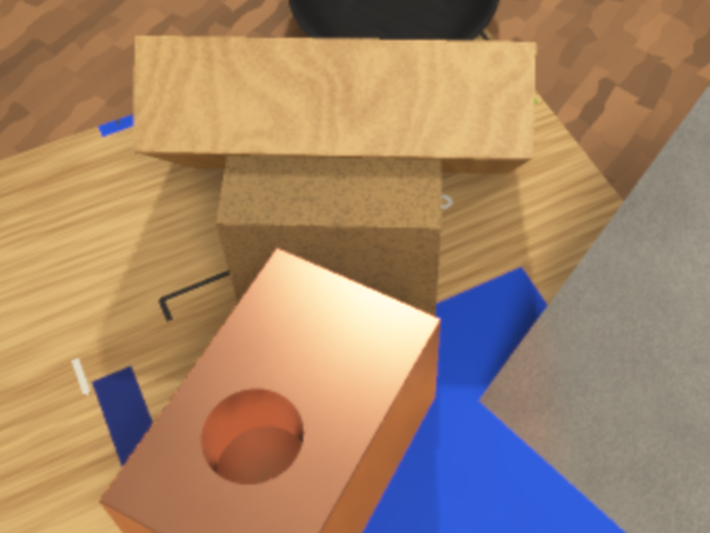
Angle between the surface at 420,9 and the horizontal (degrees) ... 0°
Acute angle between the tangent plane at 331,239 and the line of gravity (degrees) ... 0°
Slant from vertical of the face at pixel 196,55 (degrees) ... 54°
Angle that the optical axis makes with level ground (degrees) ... 57°
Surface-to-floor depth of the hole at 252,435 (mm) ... 32 millimeters
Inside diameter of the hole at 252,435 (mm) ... 35 millimeters
